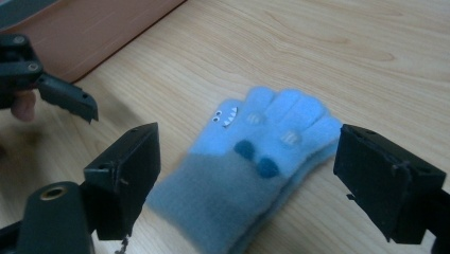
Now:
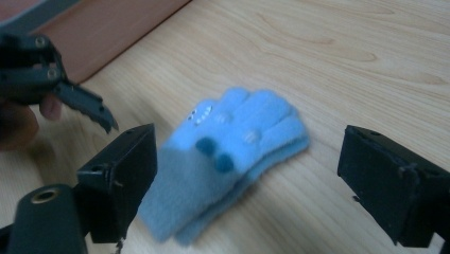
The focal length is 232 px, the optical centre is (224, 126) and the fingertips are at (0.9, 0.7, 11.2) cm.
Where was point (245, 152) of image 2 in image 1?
[288, 155]
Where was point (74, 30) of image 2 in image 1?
[70, 22]
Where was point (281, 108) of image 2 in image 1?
[316, 107]
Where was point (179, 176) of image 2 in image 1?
[221, 183]
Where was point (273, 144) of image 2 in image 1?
[316, 145]
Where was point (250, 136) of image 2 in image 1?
[291, 137]
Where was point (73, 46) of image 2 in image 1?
[67, 40]
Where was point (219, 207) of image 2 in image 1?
[266, 216]
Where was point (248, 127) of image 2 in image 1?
[286, 128]
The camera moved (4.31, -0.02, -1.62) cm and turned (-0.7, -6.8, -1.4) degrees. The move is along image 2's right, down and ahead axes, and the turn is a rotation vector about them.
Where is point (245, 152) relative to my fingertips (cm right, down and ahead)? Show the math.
Match in image 1: (288, 155)
Lens distortion: small
Without the rotation = (288, 155) rotated by (0.7, 6.8, 1.4) degrees = (318, 155)
Parallax in x = 318 − 245 = 73 px
Pixels from centre = 318 − 224 = 94 px
Depth = (focal length × move right − pixels from centre × move ahead) ÷ parallax = (232 × 4.31 − 94 × (-1.62)) ÷ 73 = (999.92 − (-152.28)) ÷ 73 = 1152.2 ÷ 73 = 15.8 cm
Right of the camera = (x − centre x) × depth ÷ focal length = (245 − 224) × 15.8 ÷ 232 = 1.4 cm
Down from the camera = (y − centre y) × depth ÷ focal length = (152 − 126) × 15.8 ÷ 232 = 1.8 cm
From the fingertips = (right, down, depth) − fingertips = (1.4, 1.8, 15.8) − (0.9, 0.7, 11.2) = (0.5, 1.1, 4.6) cm
Between the fingers? no
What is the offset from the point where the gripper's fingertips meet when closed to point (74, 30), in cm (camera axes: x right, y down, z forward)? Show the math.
Match in image 1: (70, 22)
Lens distortion: small
Without the rotation = (70, 22) rotated by (0.7, 6.8, 1.4) degrees = (109, 22)
Parallax in x = 109 − 74 = 35 px
Pixels from centre = 109 − 224 = -115 px
Depth = (focal length × move right − pixels from centre × move ahead) ÷ parallax = (232 × 4.31 − (-115) × (-1.62)) ÷ 35 = (999.92 − 186.3) ÷ 35 = 813.62 ÷ 35 = 23.2 cm
Right of the camera ≈ -15.2 cm
Down from the camera ≈ -9.9 cm
From the fingertips = (right, down, depth) − fingertips = (-15.2, -9.9, 23.2) − (0.9, 0.7, 11.2) = (-16.1, -10.6, 12.0) cm
Between the fingers? no
